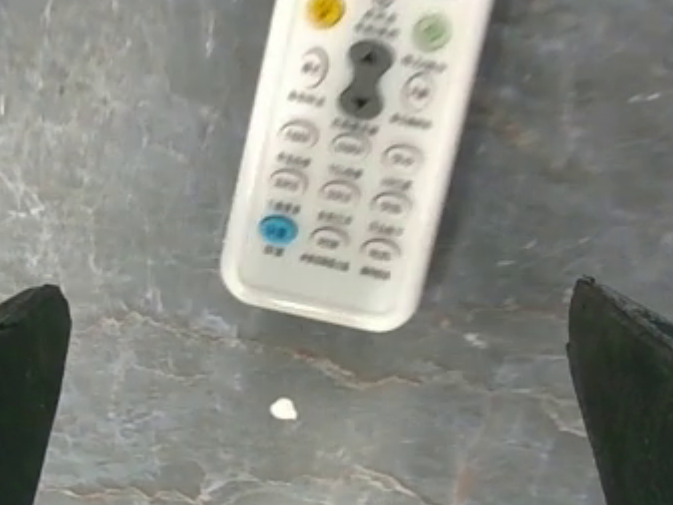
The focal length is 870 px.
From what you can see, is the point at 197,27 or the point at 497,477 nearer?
the point at 197,27

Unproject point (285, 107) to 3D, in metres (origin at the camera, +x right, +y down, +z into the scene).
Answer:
(-0.012, -0.034, 0.202)

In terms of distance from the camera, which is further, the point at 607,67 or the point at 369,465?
the point at 369,465

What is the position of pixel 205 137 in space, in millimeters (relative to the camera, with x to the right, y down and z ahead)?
(-34, -30, 225)

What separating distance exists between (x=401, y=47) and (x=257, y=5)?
44mm

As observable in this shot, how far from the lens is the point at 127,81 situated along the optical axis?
0.730 feet

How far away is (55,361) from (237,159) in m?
0.09

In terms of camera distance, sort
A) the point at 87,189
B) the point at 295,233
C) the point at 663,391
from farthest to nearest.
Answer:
the point at 87,189
the point at 295,233
the point at 663,391

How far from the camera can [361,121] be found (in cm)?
20.2

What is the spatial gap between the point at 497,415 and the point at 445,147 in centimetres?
8.0

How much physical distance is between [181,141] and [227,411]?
7.5 centimetres

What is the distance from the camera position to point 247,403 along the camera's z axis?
23.9 centimetres

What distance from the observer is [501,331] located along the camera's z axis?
234mm

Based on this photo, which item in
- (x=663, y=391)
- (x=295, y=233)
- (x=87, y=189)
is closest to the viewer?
(x=663, y=391)

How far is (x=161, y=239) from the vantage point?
0.756ft

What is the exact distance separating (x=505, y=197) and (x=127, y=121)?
0.10 meters

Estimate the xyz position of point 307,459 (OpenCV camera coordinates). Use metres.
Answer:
(-0.008, 0.057, 0.242)

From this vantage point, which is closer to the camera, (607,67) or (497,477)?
(607,67)

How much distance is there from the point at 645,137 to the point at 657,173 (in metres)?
0.01

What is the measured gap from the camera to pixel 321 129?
7.97 inches

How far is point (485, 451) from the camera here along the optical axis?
24.1cm

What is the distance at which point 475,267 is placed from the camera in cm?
23.1

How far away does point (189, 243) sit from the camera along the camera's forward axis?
231mm
